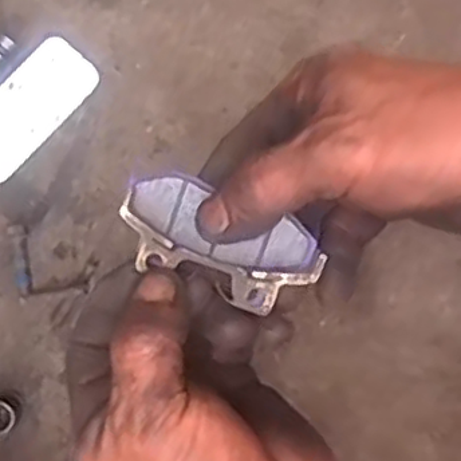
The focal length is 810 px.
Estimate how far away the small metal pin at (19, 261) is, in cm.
45.8
